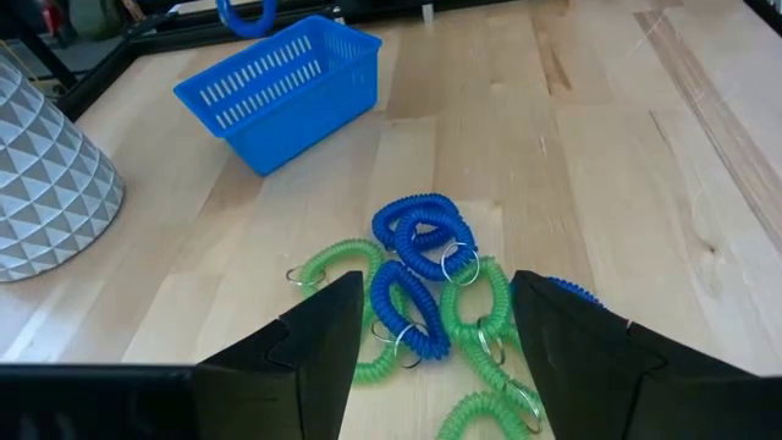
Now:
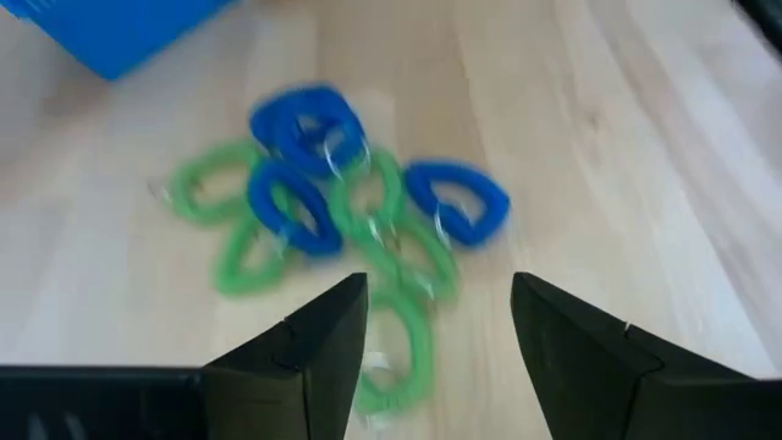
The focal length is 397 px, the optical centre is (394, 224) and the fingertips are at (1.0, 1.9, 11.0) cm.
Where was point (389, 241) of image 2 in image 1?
[495, 352]
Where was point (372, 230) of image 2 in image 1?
[480, 339]
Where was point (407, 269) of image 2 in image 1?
[512, 382]
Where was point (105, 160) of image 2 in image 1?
[252, 245]
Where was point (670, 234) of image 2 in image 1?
out of view
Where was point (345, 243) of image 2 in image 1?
[452, 349]
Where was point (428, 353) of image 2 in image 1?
out of view
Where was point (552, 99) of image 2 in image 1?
[666, 223]
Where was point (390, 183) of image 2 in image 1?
[498, 295]
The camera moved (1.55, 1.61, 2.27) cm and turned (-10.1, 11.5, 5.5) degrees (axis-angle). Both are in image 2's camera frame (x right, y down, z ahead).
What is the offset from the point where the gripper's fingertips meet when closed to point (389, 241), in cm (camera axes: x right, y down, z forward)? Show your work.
Match in image 1: (495, 352)
Lens distortion: small
With the camera's turn undone = (495, 352) rotated by (10.1, -11.5, -5.5) degrees = (419, 270)
Disparity in x = 419 - 389 = 30 px
Pixels from centre = 419 - 394 = 25 px
Depth = (focal length * move right - pixels from centre * move ahead) / disparity = (397 * 1.55 - 25 * 2.27) / 30 = (615.35 - 56.75) / 30 = 558.6 / 30 = 18.6 cm
Right of the camera = (x - centre x) * depth / focal length = (389 - 394) * 18.6 / 397 = -0.2 cm
Down from the camera = (y - centre y) * depth / focal length = (241 - 224) * 18.6 / 397 = 0.8 cm
Offset = (right, down, depth) - fingertips = (-0.2, 0.8, 18.6) - (1.0, 1.9, 11.0) = (-1.2, -1.1, 7.6) cm
Between the fingers? no
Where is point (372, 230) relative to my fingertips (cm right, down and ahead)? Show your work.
Match in image 1: (480, 339)
Lens distortion: small
With the camera's turn undone = (480, 339) rotated by (10.1, -11.5, -5.5) degrees = (404, 260)
Disparity in x = 404 - 372 = 32 px
Pixels from centre = 404 - 394 = 10 px
Depth = (focal length * move right - pixels from centre * move ahead) / disparity = (397 * 1.55 - 10 * 2.27) / 32 = (615.35 - 22.7) / 32 = 592.65 / 32 = 18.5 cm
Right of the camera = (x - centre x) * depth / focal length = (372 - 394) * 18.5 / 397 = -1.0 cm
Down from the camera = (y - centre y) * depth / focal length = (230 - 224) * 18.5 / 397 = 0.3 cm
Offset = (right, down, depth) - fingertips = (-1.0, 0.3, 18.5) - (1.0, 1.9, 11.0) = (-2.0, -1.6, 7.5) cm
Between the fingers? no
